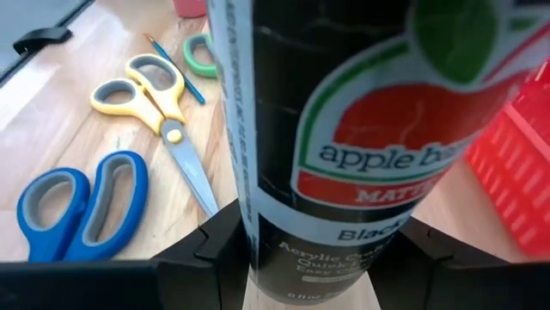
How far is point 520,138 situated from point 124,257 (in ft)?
0.662

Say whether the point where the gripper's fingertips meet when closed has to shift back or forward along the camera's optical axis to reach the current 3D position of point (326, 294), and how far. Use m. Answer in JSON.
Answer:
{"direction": "back", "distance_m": 0.019}

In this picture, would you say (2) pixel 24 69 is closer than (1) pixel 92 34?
Yes

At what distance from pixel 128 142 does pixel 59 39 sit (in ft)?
0.713

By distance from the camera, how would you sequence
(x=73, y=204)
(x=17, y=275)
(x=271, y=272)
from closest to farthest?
(x=17, y=275)
(x=271, y=272)
(x=73, y=204)

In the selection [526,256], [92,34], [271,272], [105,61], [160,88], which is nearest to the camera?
[271,272]

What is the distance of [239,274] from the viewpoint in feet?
0.260

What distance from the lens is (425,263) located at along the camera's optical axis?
6.1cm

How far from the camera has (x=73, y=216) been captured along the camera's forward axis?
160 mm

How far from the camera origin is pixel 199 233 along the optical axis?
0.236 feet

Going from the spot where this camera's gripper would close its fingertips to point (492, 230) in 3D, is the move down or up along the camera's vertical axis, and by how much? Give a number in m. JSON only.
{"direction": "down", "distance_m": 0.020}

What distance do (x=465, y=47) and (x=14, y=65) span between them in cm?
41.2

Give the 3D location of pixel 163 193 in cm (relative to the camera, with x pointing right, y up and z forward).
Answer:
(-7.2, -2.3, 17.7)

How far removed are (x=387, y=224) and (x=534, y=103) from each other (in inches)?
8.64

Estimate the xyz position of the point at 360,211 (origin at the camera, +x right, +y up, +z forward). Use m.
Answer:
(0.017, -0.011, 0.056)

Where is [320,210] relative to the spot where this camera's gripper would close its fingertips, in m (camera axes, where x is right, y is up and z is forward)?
(-0.002, 0.008, -0.052)

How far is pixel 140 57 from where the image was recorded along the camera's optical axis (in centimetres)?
26.0

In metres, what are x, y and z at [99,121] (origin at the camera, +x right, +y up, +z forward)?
(-0.145, 0.029, 0.227)

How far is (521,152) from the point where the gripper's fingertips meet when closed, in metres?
0.099

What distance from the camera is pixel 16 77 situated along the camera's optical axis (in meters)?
0.281

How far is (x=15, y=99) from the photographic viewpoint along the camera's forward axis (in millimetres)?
256

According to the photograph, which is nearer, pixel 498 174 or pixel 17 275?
pixel 17 275

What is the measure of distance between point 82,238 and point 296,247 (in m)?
0.138

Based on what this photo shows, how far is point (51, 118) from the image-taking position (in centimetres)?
23.4

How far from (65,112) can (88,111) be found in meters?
0.021

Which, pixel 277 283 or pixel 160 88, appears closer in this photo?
pixel 277 283

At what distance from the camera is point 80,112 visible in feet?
0.775
